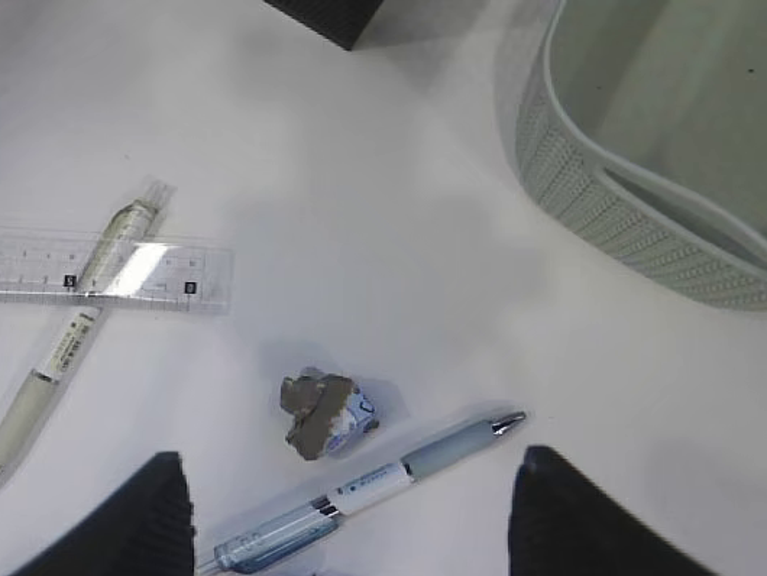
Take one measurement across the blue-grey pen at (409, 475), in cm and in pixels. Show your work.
Real size ≈ 14.5 cm
Opposite edges: (202, 575), (524, 420)
Size in the image = √((524 − 202)² + (575 − 420)²) = 357 px
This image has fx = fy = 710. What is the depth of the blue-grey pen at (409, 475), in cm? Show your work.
Depth = focal length × real size / size in the image = 710 × 14.5 / 357 = 28.8 cm
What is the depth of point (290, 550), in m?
0.286
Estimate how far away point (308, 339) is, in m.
0.308
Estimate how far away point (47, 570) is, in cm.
8.2
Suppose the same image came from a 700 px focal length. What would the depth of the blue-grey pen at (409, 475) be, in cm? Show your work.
Depth = focal length × real size / size in the image = 700 × 14.5 / 357 = 28.4 cm
